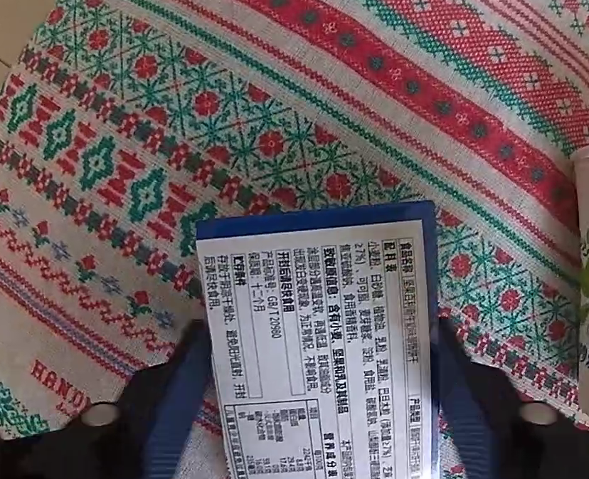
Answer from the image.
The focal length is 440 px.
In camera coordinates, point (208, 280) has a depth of 10.3 centimeters.
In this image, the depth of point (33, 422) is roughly 10.7 centimeters.
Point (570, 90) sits 11.2 centimeters from the camera.
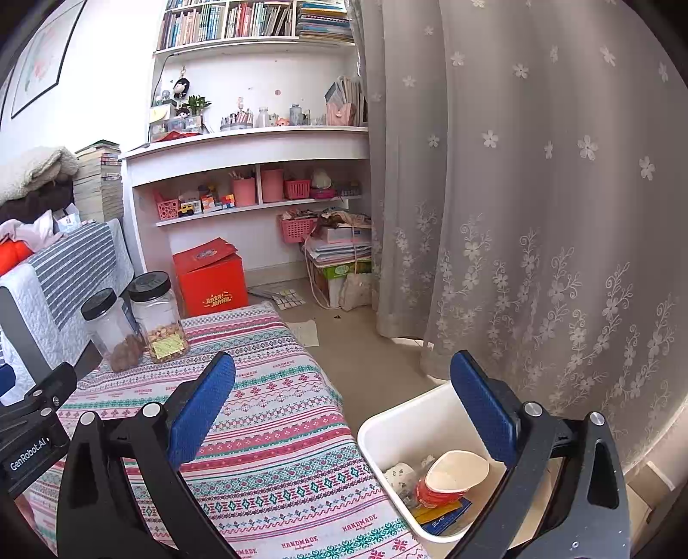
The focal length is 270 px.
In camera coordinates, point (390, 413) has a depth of 35.9 centimeters.
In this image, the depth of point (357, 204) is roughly 128.3 centimeters.
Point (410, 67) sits 54.5 centimeters from the camera.
